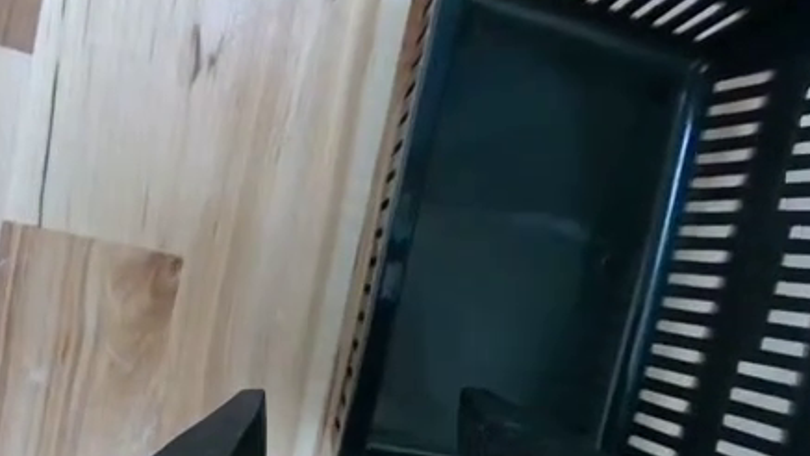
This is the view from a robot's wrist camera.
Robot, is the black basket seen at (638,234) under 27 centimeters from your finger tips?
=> Yep
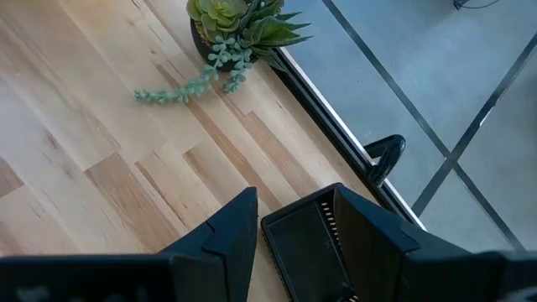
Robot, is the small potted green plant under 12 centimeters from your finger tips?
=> Nope
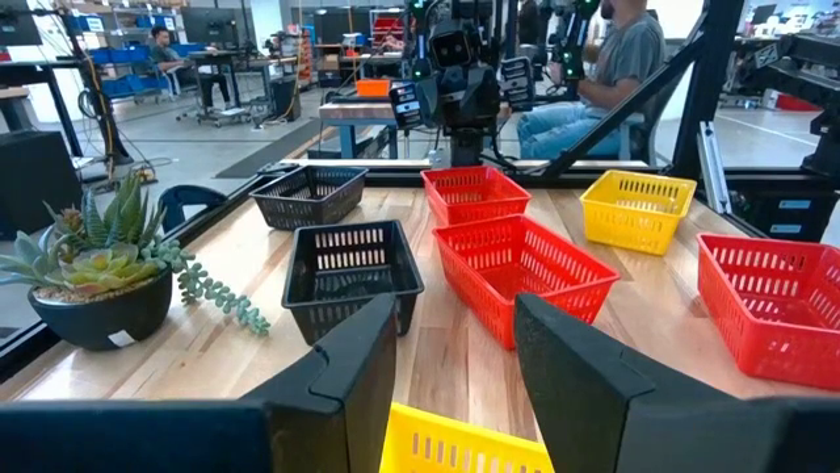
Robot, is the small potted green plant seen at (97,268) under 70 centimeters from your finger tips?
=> Yep
